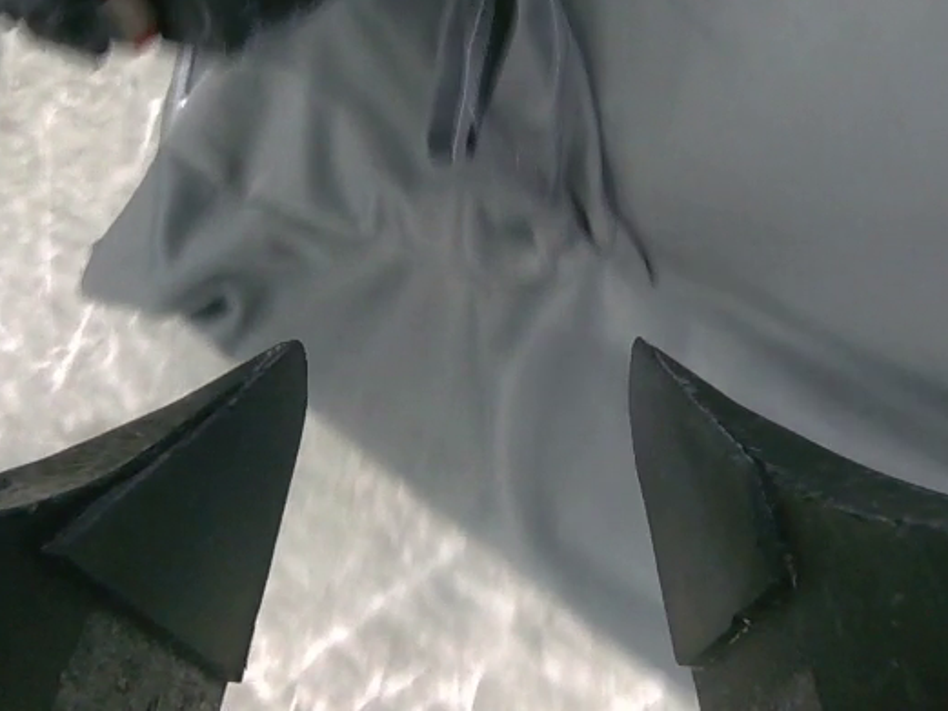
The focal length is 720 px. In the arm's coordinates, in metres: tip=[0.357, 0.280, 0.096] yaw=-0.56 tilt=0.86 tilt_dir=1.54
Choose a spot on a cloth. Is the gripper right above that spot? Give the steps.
Cloth: pixel (743, 137)
Going straight down, the gripper lands at: (608, 296)
Gap right in the picture ≈ 0.037 m
Gap up in the picture ≈ 0.047 m
Picture right, in the arm's axes = (cos(yaw), sin(yaw)) = (cos(-0.56), sin(-0.56)) = (0.847, -0.531)
Picture up, in the arm's axes = (-sin(yaw), cos(yaw)) = (0.531, 0.847)
Move = gap right × picture right + gap up × picture up = 0.037 × (0.847, -0.531) + 0.047 × (0.531, 0.847) = (0.056, 0.020) m
Goal = tip + move = (0.357, 0.280) + (0.056, 0.020) = (0.413, 0.300) m
Length of the move = √(0.056² + 0.020²) = 0.059 m
Lined up (within 0.02 m)? 0.059 ≥ 0.02, so no
